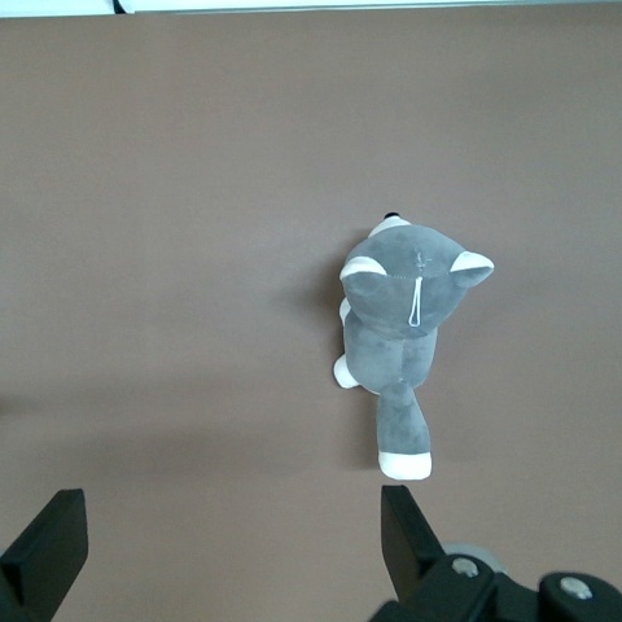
Do you think the ear seen at (469, 268) is too wide for the gripper fingers if they open to 0.83 inches?
Options: Yes | No
Yes
Which way, right or left, should the toy seen at (407, 275) be shifted to be centred horizontally in the image?
Options: left | right
left
Centring the ear seen at (469, 268) horizontally in the frame: does it need to travel right or left?
Options: left | right
left
